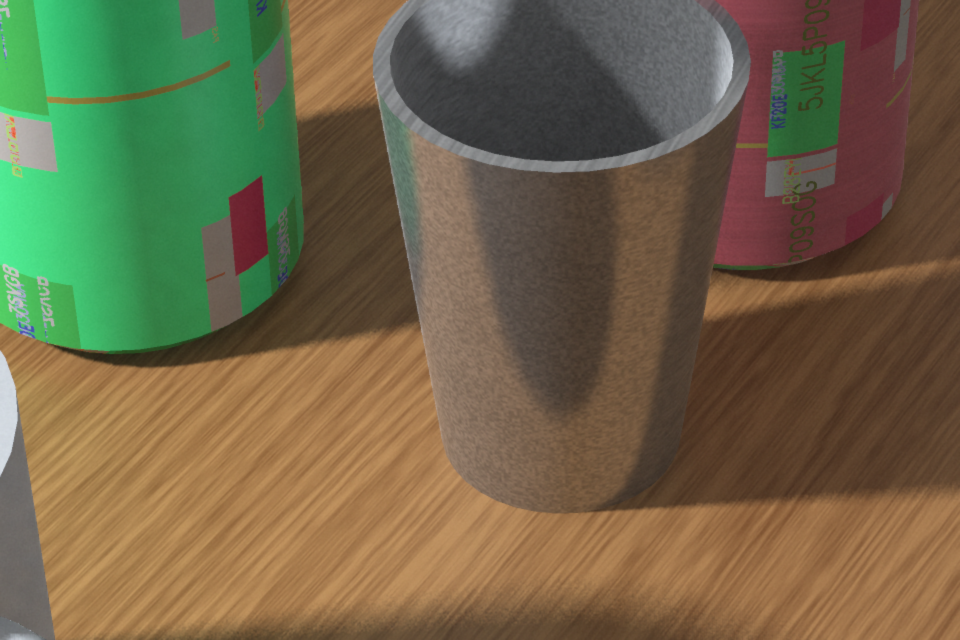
Q: what is distance of the cup located at [561, 247] to the camera
A: 496 mm
Q: From the camera's viewpoint, is the spot at [434, 411] closer in than the spot at [647, 179]? Answer yes or no.
A: no
Q: Give me the depth of the spot at [468, 343].
A: 522 mm
Q: How far away from the viewer does the spot at [55, 181] sit?
A: 550 mm
Q: From the camera, how far is the spot at [249, 2]?
A: 544 mm
Q: How far does the spot at [782, 70] lie from the point of view of this shot?
A: 563 mm
